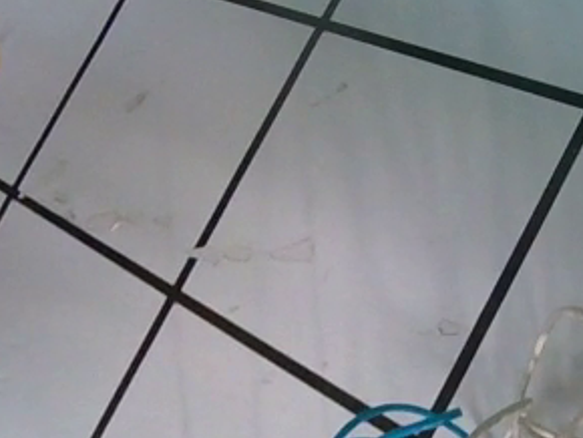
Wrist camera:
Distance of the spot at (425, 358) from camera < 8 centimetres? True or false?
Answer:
False.
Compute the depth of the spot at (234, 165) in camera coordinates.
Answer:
Around 26.5 centimetres.
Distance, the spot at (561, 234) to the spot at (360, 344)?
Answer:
Around 6.2 centimetres.
